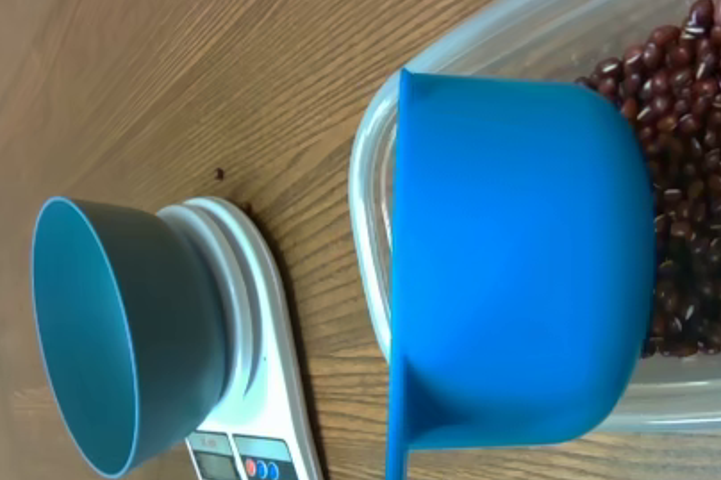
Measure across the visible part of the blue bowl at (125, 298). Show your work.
Actual size ≈ 13.8 cm
Edge pixels: (110, 206), (152, 456)
Size in pixels = √((152 − 110)² + (456 − 206)²) = 254 px
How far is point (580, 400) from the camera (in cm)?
10.2
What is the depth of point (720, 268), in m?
0.161
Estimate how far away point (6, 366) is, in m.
0.930
